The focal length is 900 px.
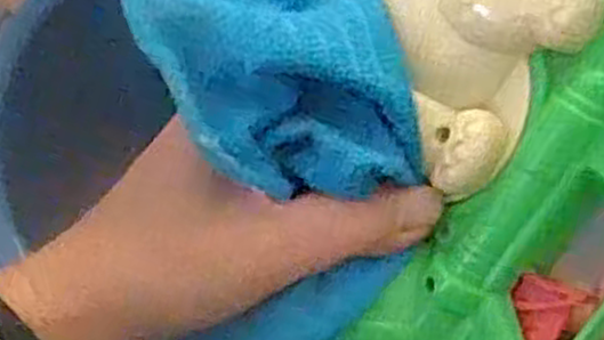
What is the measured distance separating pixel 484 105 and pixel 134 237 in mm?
104

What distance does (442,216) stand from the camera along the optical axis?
0.261 m

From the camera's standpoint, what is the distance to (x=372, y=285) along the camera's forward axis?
0.255 m

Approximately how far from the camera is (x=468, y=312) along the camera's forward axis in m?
0.252

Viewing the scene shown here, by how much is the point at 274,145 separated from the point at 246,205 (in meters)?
0.022

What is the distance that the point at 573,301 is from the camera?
0.248 meters

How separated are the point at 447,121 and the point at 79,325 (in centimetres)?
11.5

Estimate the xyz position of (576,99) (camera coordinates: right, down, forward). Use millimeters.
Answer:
(68, -17, 233)

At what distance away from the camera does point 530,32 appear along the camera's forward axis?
236 millimetres

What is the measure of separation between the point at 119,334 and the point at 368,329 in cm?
7.1

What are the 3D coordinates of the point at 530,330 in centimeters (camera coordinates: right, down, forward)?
(6.2, 4.4, 25.1)

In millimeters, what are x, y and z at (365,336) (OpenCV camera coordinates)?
(18, 47, 258)

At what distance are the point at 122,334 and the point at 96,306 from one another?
0.012 meters

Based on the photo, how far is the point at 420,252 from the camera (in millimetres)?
257

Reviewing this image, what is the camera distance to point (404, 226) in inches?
10.04

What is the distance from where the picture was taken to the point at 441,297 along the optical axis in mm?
254

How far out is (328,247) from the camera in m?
0.252
